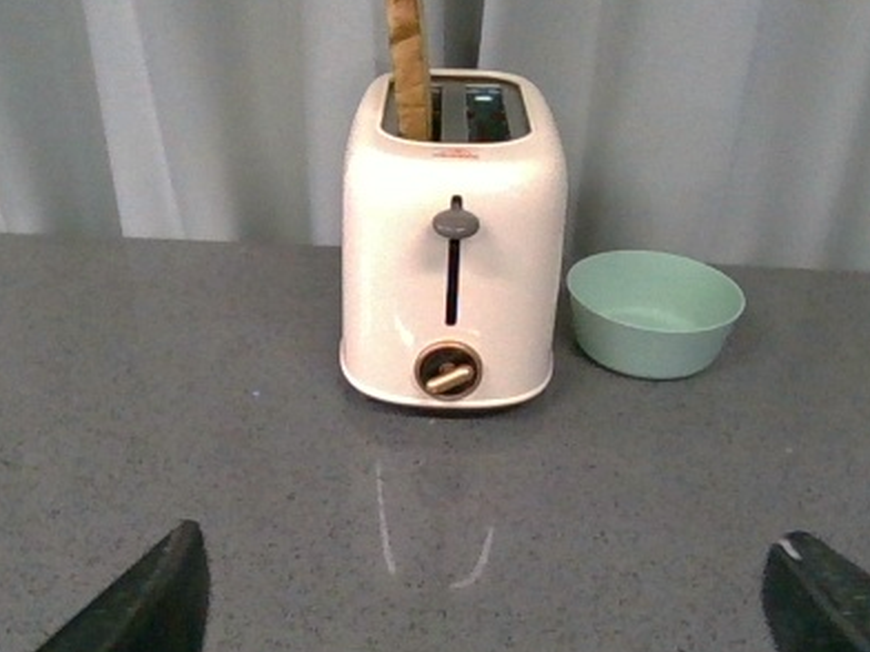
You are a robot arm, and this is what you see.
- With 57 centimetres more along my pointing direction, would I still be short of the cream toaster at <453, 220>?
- no
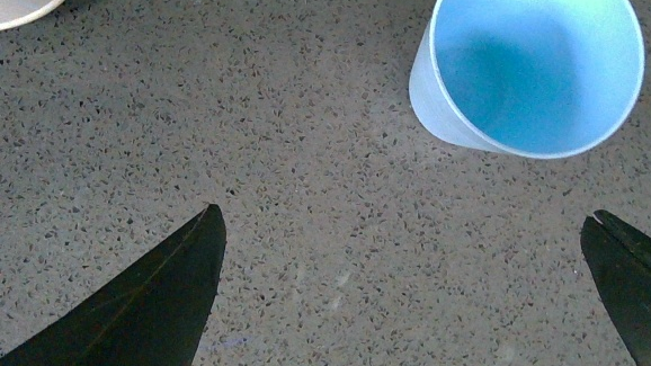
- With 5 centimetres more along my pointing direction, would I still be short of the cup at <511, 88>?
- yes
